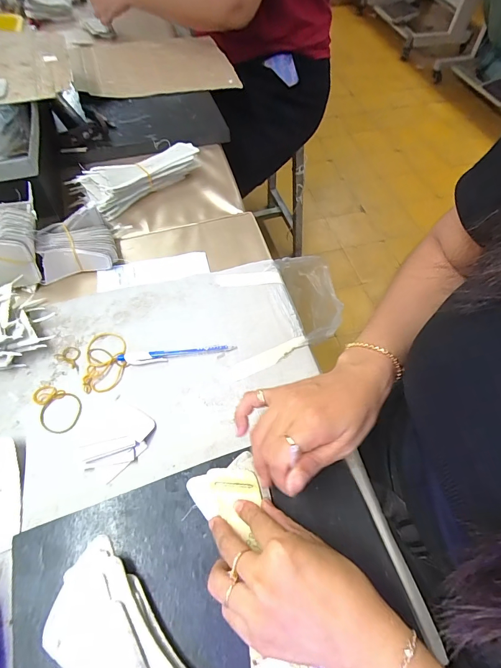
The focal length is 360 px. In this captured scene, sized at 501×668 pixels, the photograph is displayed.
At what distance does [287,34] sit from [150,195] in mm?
580

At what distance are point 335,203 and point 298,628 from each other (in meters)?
1.653

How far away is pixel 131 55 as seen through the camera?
0.744m

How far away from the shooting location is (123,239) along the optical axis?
1.732 feet

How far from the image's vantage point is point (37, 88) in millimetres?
513

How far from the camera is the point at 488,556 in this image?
17.9 cm

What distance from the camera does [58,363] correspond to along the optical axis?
0.419 m

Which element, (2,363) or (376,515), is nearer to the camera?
(376,515)

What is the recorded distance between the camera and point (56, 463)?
363 millimetres

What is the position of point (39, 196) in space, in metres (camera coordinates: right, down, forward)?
(-0.284, -0.184, 0.481)

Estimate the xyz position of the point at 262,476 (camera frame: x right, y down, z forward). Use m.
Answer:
(0.010, 0.122, 0.305)

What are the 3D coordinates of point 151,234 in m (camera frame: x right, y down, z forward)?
(-0.150, -0.151, 0.540)

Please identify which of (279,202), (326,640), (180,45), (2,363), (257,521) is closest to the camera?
(326,640)

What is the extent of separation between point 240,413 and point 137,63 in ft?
2.600

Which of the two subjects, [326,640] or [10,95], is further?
[10,95]

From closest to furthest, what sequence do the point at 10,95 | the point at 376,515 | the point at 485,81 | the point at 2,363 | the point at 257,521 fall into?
the point at 257,521, the point at 376,515, the point at 2,363, the point at 10,95, the point at 485,81

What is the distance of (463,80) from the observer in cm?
214.7

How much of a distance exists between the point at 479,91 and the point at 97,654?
2.884 m

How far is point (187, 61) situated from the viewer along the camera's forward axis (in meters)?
0.753

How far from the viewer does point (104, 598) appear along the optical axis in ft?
0.901

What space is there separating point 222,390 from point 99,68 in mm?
708

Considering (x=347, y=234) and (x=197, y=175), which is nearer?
(x=197, y=175)

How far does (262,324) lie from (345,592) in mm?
289
